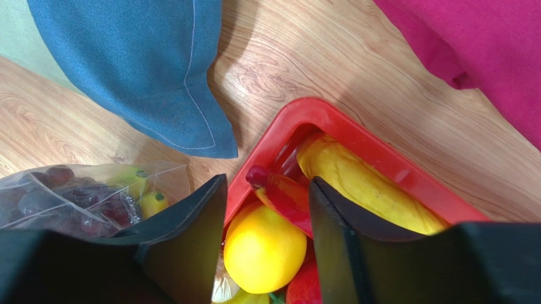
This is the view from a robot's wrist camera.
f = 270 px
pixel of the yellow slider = Yellow slider not found
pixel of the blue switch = No blue switch visible
the magenta cloth seen at (476, 44) depth (from camera) = 15 cm
line length the surface at (178, 15) to the surface at (429, 105) = 19 cm
